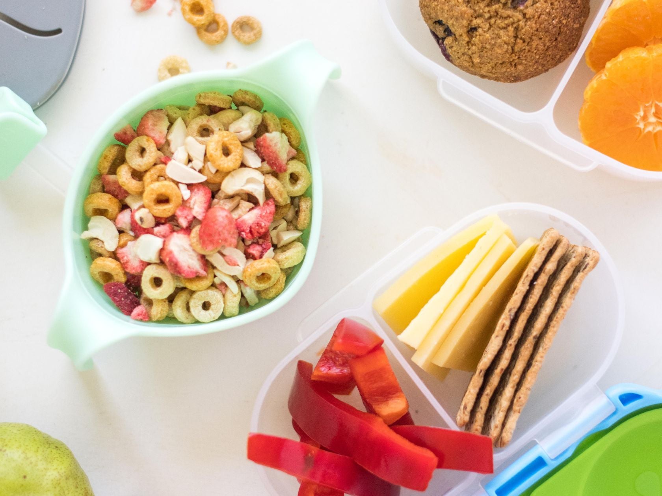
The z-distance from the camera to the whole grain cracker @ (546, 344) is 29 cm.
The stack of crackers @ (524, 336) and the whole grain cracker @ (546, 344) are 1 cm apart.
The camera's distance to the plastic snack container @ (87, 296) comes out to 30 cm.
